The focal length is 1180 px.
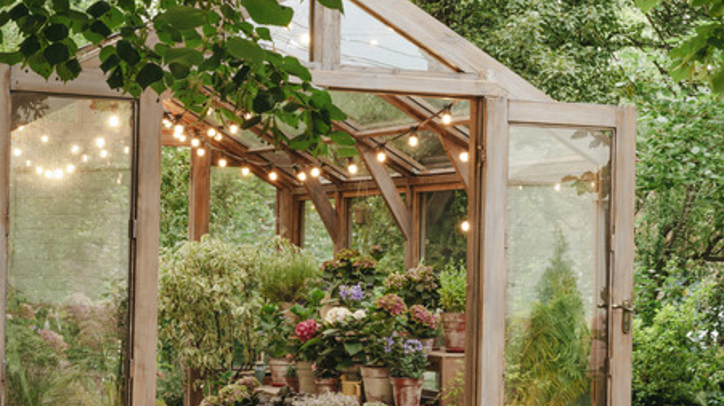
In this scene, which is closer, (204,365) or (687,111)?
(687,111)

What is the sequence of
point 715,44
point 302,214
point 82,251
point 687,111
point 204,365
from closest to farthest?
point 715,44, point 82,251, point 687,111, point 204,365, point 302,214

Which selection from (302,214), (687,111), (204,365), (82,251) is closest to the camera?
(82,251)

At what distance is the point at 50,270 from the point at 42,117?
78cm

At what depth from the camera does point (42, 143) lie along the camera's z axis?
6050 mm

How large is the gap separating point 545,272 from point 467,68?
49.8 inches

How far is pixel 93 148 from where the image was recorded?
6.16 metres

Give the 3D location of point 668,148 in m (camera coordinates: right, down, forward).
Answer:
(2.17, -0.39, 8.29)

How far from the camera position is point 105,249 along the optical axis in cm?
615

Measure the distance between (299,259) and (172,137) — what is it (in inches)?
70.8

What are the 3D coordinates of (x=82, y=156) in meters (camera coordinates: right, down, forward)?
(-1.44, -0.24, 6.14)

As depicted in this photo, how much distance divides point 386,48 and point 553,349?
1.98 metres

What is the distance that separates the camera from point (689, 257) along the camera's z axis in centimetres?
1424

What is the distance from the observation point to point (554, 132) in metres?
6.92

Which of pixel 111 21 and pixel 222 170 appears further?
pixel 222 170

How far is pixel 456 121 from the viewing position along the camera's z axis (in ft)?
26.4

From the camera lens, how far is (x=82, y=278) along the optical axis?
6.10 m

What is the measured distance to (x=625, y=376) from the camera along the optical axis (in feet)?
22.4

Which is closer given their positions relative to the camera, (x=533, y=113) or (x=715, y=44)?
(x=715, y=44)

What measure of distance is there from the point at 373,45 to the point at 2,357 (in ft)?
8.55

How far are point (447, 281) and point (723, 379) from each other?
6748 millimetres

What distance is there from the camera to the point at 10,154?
234 inches

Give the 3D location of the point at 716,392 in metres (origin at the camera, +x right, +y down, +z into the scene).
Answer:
(4.34, 2.32, 14.27)
